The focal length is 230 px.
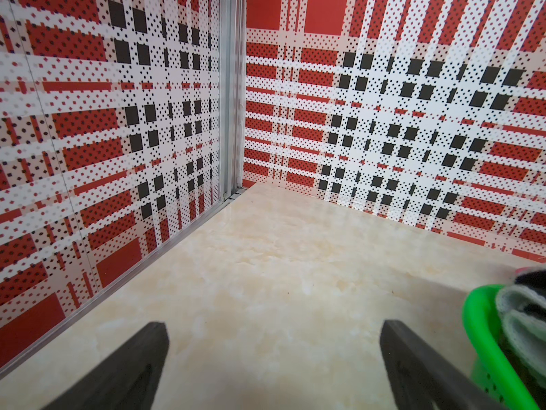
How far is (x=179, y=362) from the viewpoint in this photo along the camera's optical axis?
0.21 meters

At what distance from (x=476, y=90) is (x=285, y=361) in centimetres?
48.8

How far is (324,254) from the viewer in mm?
371

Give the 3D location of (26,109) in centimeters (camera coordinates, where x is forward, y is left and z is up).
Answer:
(20.6, 22.5, 8.1)

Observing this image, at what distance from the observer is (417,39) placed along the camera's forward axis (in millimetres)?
380

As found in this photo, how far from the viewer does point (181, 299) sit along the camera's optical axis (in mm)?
270

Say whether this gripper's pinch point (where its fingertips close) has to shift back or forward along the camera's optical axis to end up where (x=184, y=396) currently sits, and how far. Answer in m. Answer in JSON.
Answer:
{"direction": "forward", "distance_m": 0.095}

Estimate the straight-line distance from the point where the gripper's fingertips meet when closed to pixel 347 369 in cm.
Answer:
17.8

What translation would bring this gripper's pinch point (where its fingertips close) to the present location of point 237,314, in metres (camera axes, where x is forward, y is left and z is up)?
(0.165, 0.039, -0.067)

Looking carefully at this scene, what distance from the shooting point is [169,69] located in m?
0.35

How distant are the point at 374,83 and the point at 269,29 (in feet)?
0.73

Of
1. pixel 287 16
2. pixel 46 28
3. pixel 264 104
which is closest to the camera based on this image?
pixel 46 28

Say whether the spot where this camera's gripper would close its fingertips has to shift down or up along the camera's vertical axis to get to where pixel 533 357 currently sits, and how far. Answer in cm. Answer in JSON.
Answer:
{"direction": "down", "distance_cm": 4.2}

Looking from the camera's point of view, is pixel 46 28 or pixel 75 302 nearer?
pixel 46 28

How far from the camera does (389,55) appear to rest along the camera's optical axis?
40.1cm

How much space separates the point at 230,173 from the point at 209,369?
0.40 metres

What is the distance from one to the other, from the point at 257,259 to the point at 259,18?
42.4 cm

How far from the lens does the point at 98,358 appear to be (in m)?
0.21

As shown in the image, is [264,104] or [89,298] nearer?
[89,298]

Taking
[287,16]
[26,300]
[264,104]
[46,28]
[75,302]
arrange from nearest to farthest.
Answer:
[46,28] → [26,300] → [75,302] → [287,16] → [264,104]

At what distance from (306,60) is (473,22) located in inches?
10.23

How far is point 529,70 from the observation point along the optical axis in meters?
0.35

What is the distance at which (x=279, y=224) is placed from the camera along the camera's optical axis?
1.420 feet

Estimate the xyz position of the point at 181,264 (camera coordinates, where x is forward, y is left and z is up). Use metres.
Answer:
(0.316, 0.127, -0.076)

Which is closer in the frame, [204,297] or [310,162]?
[204,297]

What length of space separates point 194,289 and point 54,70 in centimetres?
25.6

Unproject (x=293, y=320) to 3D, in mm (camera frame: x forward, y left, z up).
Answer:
(264, -23, -123)
